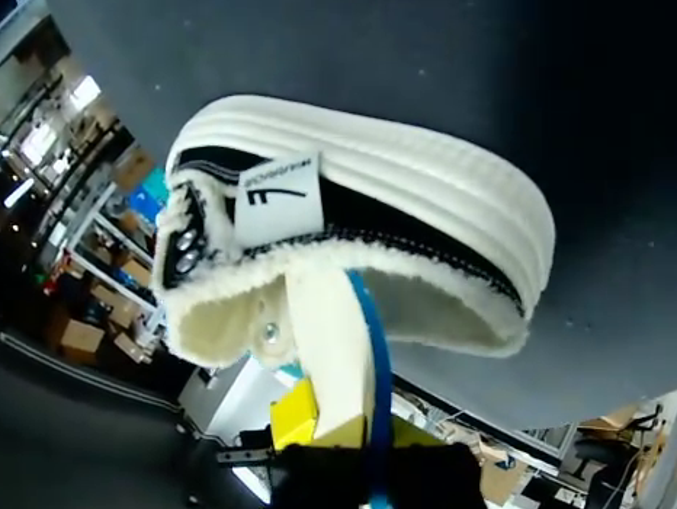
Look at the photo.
what is distance between the spot at pixel (x=138, y=194) and the spot at pixel (x=535, y=482)
(Unit: cm)
Answer:
My estimate is 379.1cm.
distance the spot at pixel (x=256, y=121) and the spot at pixel (x=497, y=291)
(Unit: cm)
Answer:
It's about 12.7cm.
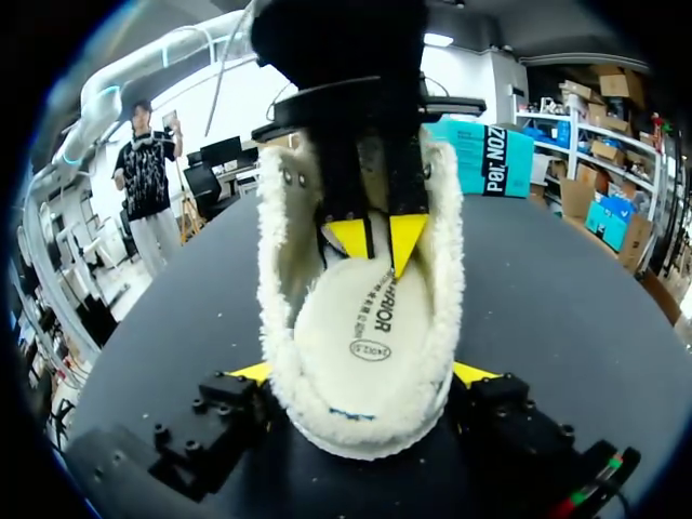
what is distance between the spot at pixel (x=305, y=107) and the spot at pixel (x=177, y=270)
(Unit: cm)
Answer:
My estimate is 26.7cm.
distance the spot at pixel (x=229, y=191) and the spot at pixel (x=514, y=228)
(Unit: cm)
Answer:
It's about 295.8cm.
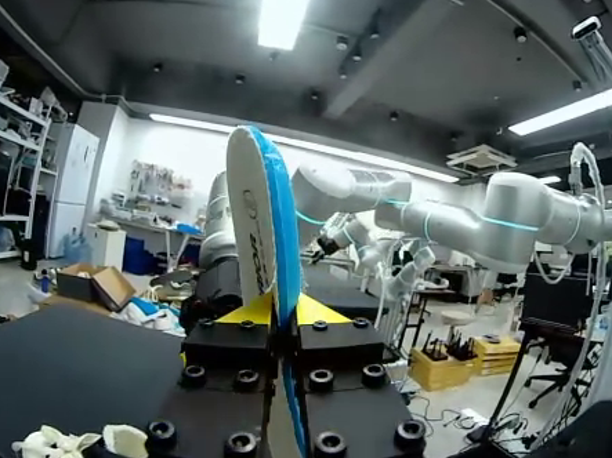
what is distance between the spot at pixel (x=257, y=11) and the spot at pixel (x=464, y=42)
(Unit: cm)
Answer:
My estimate is 238.6cm.
distance the spot at pixel (x=239, y=75) and the spot at pixel (x=133, y=193)
(Unit: cm)
Answer:
It's about 269.6cm.
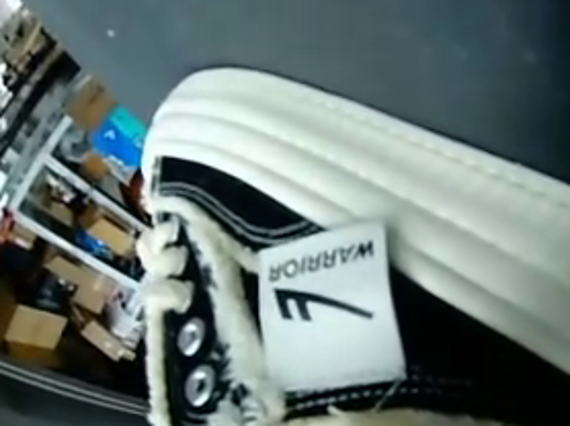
what is distance between the spot at pixel (x=197, y=74) and the spot at pixel (x=85, y=197)
(Unit: cm)
Answer:
My estimate is 291.9cm.
distance the spot at pixel (x=232, y=152) and the spot at pixel (x=448, y=162)
(Unit: cm)
Answer:
It's about 6.6cm.
